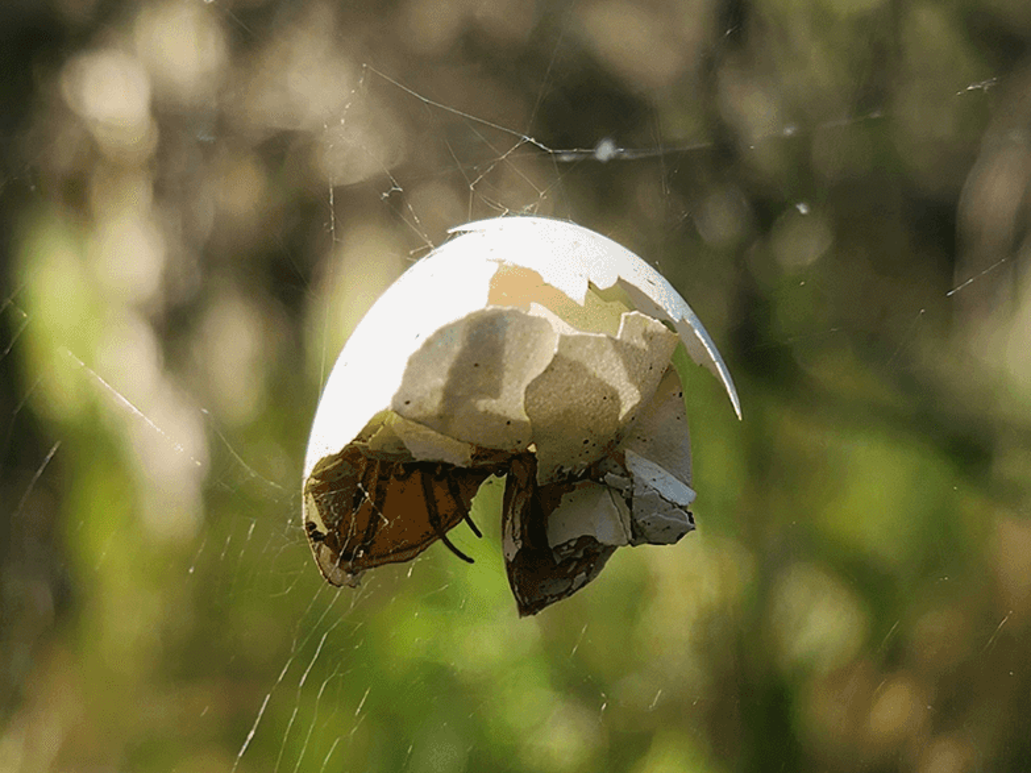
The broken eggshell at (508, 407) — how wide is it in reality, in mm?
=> about 28 mm
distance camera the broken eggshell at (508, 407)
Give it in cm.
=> about 10.0 cm
